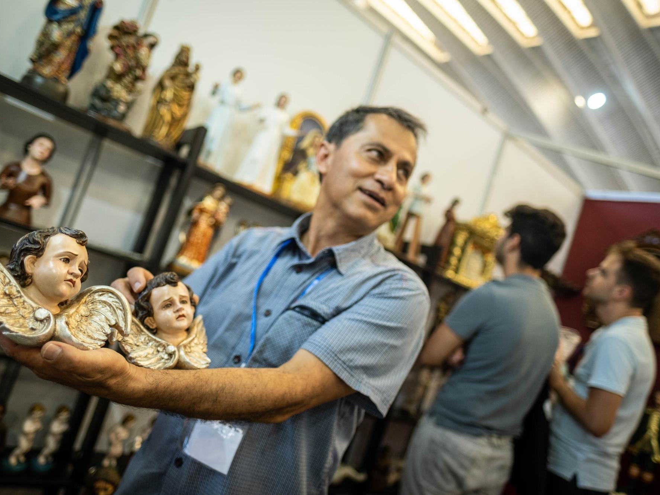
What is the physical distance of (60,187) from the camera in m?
2.03

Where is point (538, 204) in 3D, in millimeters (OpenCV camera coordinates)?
(1985, -415, 4563)

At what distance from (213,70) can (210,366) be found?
1.74 m

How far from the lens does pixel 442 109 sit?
11.9 feet

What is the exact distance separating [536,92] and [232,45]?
10.0 feet

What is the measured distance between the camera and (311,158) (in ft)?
8.74

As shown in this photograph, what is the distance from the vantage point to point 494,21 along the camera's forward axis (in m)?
3.60

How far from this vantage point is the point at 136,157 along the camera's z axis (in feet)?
7.36

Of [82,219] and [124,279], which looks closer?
[124,279]

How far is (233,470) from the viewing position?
1.08 meters

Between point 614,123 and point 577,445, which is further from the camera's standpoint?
point 614,123

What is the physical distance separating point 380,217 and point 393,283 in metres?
0.22

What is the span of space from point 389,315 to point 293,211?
5.04ft

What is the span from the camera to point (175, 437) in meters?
1.17

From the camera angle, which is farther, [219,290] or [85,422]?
[85,422]

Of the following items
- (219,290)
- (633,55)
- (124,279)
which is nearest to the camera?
(124,279)

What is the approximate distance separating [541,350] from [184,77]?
2.01m

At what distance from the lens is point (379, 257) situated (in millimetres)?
1348

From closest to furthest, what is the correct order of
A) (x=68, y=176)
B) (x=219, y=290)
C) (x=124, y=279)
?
1. (x=124, y=279)
2. (x=219, y=290)
3. (x=68, y=176)

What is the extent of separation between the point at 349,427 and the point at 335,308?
1.13 ft

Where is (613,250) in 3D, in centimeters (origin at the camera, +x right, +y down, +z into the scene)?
(152, 2, 259)

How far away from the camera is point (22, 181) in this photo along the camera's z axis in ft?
5.86

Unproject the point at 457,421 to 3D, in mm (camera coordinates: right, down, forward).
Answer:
(574, 784, 2146)
